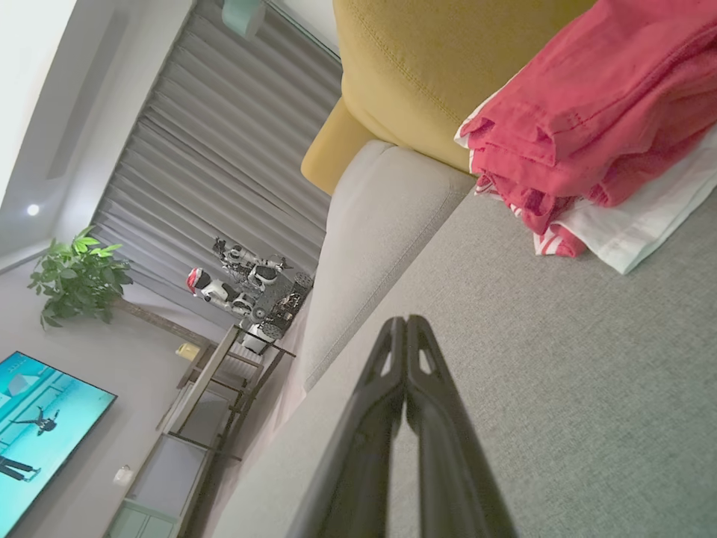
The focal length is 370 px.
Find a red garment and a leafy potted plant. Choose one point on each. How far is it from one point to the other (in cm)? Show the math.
Red garment: at (609, 107), depth ~ 16.4 cm
Leafy potted plant: at (78, 275), depth ~ 285.2 cm
Gap in the image plane ~ 267.2 cm
Depth gap = 285.2 - 16.4 = 268.8 cm
Distance = sqrt(gap in the image plane**2 + depth gap**2) = sqrt(267.2**2 + 268.8**2) = 379.0 cm
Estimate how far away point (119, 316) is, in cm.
324.9
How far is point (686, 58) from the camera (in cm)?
14.9
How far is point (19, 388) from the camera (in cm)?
222.7
